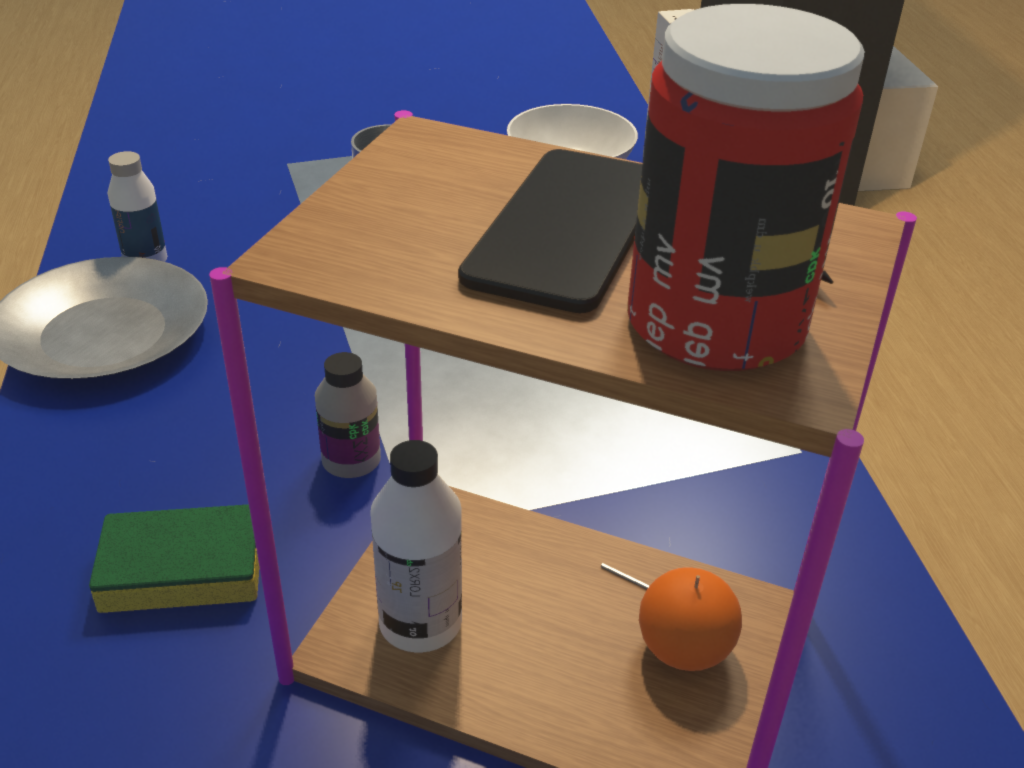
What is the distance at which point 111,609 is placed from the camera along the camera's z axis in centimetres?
80.3

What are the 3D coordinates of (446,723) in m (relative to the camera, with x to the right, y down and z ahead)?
(-0.043, 0.221, 0.724)

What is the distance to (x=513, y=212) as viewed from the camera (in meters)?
0.60

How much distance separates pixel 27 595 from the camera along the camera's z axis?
2.682 ft

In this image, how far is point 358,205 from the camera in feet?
2.03

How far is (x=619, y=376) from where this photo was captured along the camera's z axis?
0.50 m

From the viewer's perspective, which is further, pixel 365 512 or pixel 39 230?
pixel 39 230

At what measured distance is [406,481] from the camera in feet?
2.26

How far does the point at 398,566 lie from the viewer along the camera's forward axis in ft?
2.35

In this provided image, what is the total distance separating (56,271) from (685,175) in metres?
0.85

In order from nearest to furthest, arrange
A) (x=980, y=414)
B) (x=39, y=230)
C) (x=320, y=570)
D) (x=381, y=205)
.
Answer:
(x=381, y=205)
(x=320, y=570)
(x=980, y=414)
(x=39, y=230)

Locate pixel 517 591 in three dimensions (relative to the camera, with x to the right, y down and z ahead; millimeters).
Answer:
(4, 152, 814)

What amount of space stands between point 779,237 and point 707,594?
341 mm

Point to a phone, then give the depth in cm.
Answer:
[559, 233], 58.3 cm

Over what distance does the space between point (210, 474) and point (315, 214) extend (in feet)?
1.26

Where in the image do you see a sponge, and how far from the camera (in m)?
(175, 559), 0.809 m

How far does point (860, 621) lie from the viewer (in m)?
0.82

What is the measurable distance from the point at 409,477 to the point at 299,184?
28.39 inches

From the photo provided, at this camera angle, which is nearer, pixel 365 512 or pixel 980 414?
pixel 365 512
